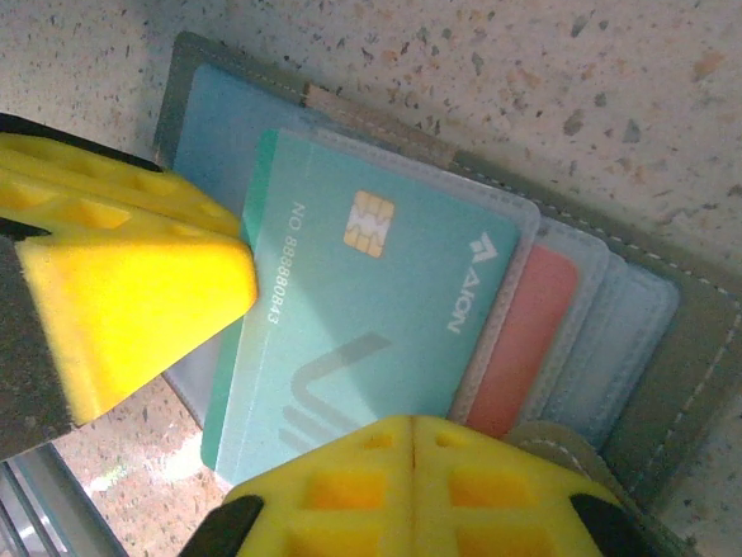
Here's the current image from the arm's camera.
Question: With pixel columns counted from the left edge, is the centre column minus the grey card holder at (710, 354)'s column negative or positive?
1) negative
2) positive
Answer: 1)

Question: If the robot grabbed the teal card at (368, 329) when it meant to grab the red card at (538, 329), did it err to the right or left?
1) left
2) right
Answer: 1)

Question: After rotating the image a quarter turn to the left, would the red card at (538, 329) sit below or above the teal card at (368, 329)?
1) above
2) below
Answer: 1)

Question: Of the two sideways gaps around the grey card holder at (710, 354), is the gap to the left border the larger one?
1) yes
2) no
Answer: 1)

